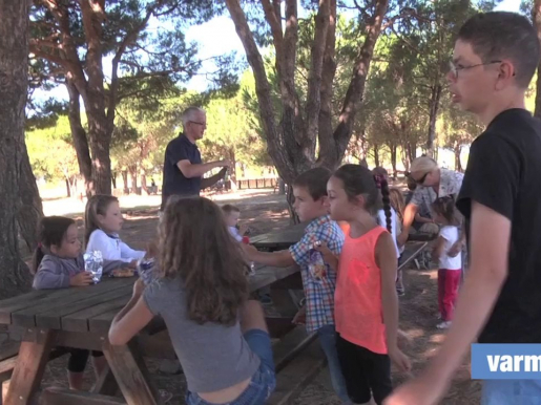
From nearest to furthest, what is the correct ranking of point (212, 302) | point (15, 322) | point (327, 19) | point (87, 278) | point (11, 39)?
point (212, 302)
point (15, 322)
point (87, 278)
point (11, 39)
point (327, 19)

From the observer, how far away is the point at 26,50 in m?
4.65

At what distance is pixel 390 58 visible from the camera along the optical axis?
12880 mm

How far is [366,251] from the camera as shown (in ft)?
7.27

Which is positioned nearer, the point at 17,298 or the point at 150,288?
the point at 150,288

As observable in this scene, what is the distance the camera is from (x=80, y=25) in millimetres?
11290

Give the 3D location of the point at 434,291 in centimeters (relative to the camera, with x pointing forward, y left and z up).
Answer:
(556, -177, -96)

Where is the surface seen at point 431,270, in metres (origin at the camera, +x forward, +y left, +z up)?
(6.67, -2.08, -0.88)

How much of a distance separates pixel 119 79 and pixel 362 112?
12.6 metres

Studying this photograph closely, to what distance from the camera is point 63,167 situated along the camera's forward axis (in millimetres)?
43612

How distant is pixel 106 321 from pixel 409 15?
10.5 m

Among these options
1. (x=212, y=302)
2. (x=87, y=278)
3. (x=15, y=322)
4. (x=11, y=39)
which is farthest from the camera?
(x=11, y=39)

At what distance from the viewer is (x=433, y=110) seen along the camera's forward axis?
18.1 metres

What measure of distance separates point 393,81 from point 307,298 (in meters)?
12.5

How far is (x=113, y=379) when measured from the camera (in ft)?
9.13

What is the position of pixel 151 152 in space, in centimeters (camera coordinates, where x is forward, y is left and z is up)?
(4416, 981, 414)

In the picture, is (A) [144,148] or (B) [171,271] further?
(A) [144,148]

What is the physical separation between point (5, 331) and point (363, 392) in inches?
129

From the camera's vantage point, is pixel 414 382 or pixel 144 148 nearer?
pixel 414 382

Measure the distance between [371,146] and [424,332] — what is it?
3104cm

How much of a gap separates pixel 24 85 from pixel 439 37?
377 inches

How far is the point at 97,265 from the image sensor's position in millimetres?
2987

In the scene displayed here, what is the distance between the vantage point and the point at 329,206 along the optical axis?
8.08ft
